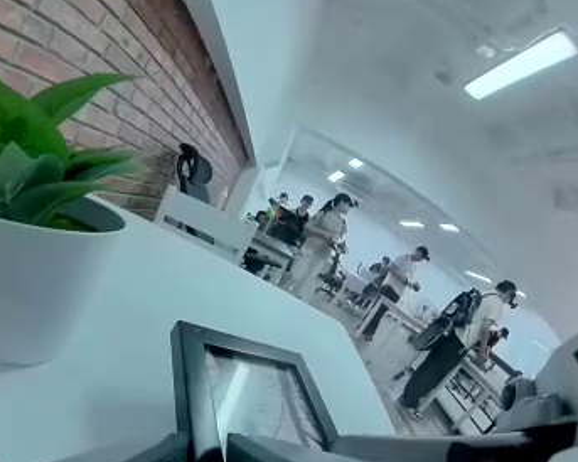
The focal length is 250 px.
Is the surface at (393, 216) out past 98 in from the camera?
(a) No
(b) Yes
b

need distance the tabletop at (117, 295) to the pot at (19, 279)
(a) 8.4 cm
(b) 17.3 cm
b

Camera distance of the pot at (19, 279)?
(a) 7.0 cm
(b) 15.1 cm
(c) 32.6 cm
a

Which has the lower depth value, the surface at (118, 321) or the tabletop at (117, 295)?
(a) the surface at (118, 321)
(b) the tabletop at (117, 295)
a

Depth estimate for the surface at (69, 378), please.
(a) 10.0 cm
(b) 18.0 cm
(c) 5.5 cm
a

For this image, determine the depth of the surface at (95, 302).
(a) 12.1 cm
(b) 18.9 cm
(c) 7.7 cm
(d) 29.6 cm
b

